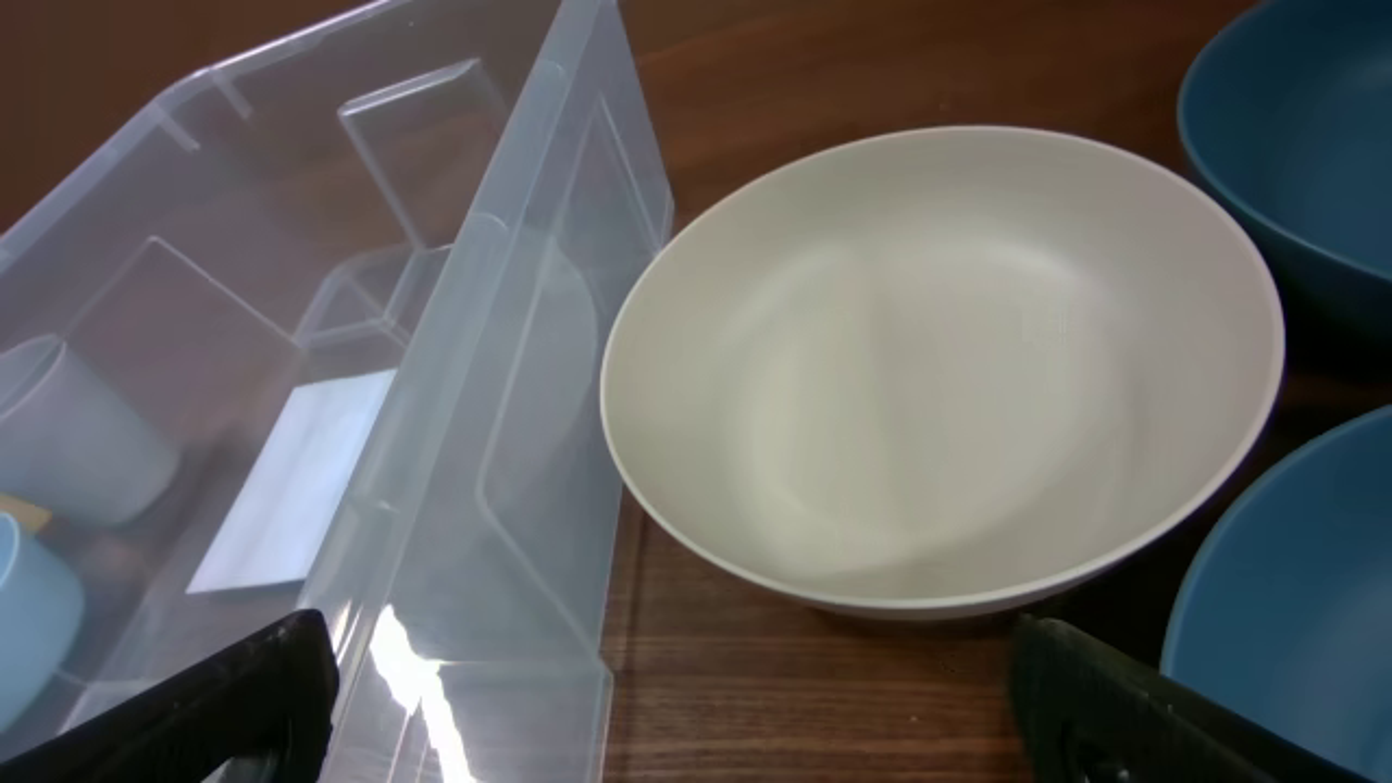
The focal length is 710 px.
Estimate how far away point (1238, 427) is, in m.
0.172
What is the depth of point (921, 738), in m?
0.185
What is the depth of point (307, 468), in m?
0.341
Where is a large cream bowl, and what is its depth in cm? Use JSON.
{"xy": [934, 373], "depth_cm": 26.1}
